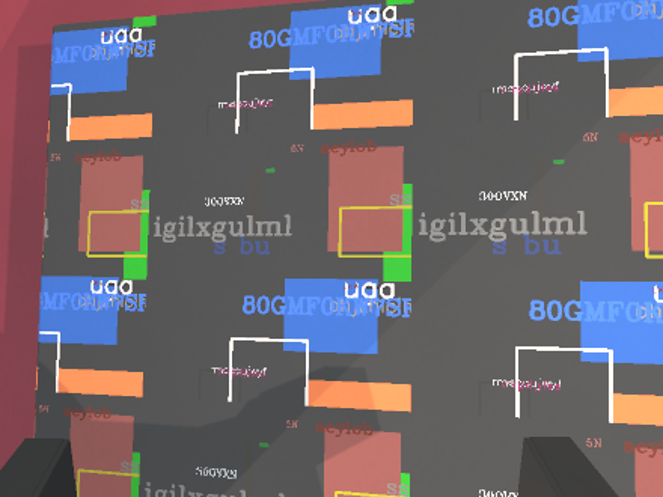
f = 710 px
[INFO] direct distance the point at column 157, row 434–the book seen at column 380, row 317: 2.1 inches.
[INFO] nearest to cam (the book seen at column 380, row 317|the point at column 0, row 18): The book seen at column 380, row 317.
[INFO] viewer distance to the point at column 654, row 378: 5.1 inches.
